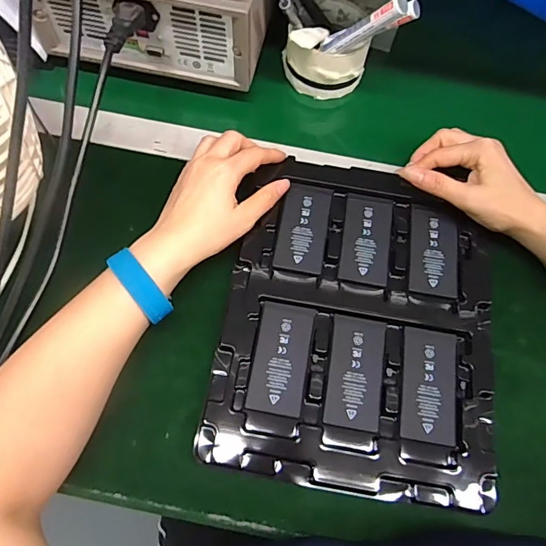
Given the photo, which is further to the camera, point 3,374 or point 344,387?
point 344,387

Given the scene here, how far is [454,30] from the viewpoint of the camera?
57.2 cm

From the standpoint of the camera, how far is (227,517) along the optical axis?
1.046ft

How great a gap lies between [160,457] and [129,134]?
0.298 m

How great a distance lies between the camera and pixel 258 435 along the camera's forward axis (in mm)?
334

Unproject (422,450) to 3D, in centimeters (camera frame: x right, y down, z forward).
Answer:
(11.2, 13.3, 33.2)

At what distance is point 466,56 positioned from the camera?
0.594 metres

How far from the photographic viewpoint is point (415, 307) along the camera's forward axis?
37.5cm

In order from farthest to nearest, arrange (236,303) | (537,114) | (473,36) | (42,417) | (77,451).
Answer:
1. (537,114)
2. (473,36)
3. (236,303)
4. (77,451)
5. (42,417)

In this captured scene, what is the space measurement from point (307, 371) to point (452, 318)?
13.1 centimetres

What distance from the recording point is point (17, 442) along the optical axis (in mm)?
277

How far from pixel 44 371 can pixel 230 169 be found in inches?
7.97

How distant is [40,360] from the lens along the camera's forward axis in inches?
11.59

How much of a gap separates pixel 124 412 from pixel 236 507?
10.8 cm

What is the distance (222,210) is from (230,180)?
0.026m

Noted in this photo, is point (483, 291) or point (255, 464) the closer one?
point (255, 464)

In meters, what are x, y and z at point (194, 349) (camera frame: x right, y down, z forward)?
(-0.062, 0.061, 0.355)

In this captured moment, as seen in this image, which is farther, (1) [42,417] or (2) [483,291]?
(2) [483,291]

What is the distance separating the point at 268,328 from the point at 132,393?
11.7 centimetres

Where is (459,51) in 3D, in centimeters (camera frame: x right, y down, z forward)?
(24.9, -29.4, 59.1)

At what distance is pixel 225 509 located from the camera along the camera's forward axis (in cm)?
32.0

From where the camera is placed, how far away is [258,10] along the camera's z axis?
0.412m

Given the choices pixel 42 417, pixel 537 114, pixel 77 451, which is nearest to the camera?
pixel 42 417
